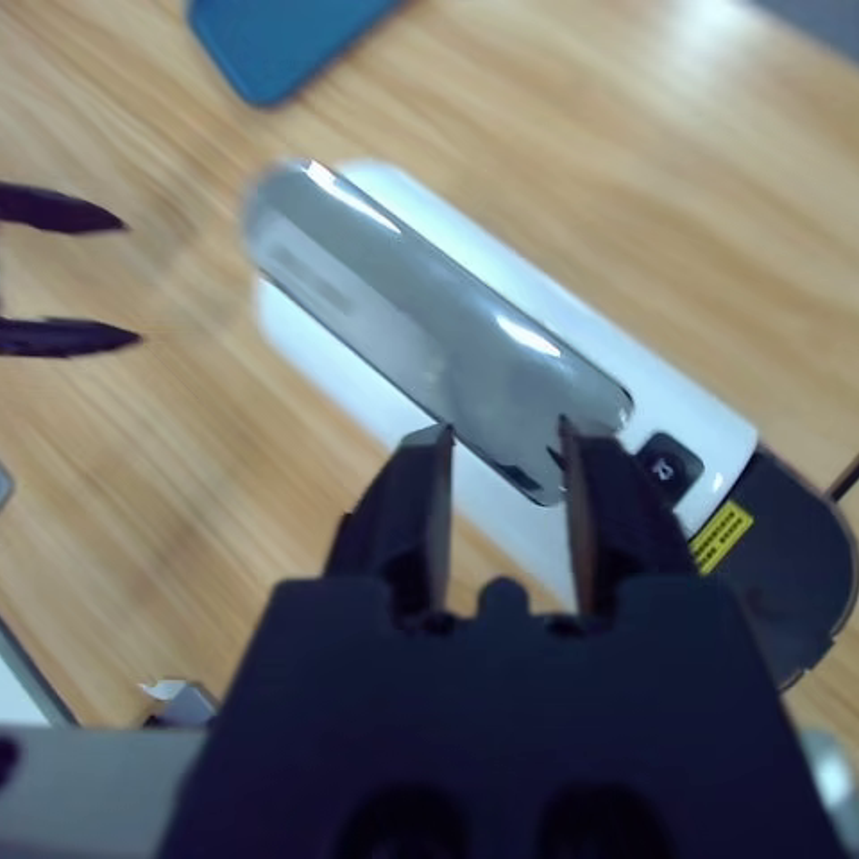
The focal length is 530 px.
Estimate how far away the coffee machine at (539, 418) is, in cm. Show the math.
Real span ~ 9.3 cm
Edge pixels: (468, 518), (610, 321)
Span in pixels = sqrt((610 - 468)**2 + (518 - 321)**2) = 243 px
Distance = focal length * real span / span in pixels = 530 * 9.3 / 243 = 20.3 cm
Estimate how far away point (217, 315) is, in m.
0.464
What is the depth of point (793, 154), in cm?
39.0
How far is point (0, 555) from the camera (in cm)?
47.9
